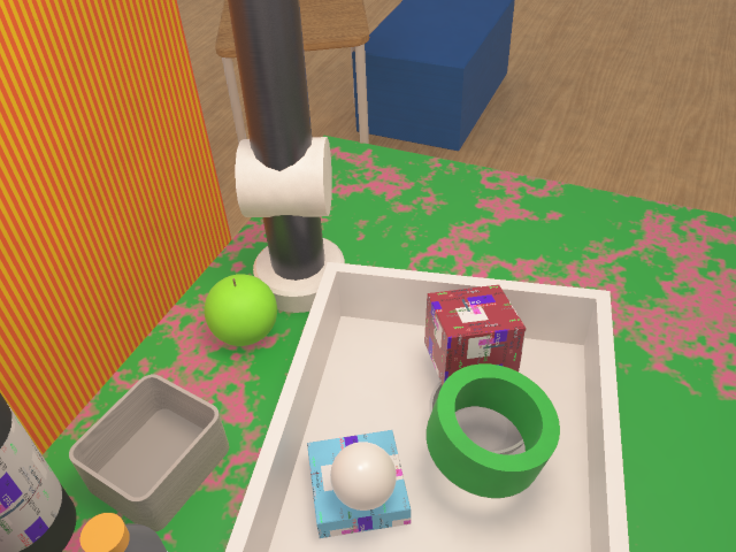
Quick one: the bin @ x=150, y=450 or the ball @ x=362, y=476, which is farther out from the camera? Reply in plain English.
The bin lies farther out.
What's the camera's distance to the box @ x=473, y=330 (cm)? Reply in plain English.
Depth: 64.3 cm.
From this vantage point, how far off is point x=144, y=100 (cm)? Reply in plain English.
Close to 105.6 cm.
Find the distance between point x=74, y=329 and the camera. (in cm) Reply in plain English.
Approximately 103.9 cm.
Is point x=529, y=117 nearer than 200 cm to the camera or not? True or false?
False.
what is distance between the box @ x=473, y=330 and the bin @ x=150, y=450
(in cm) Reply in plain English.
It's about 34.4 cm.
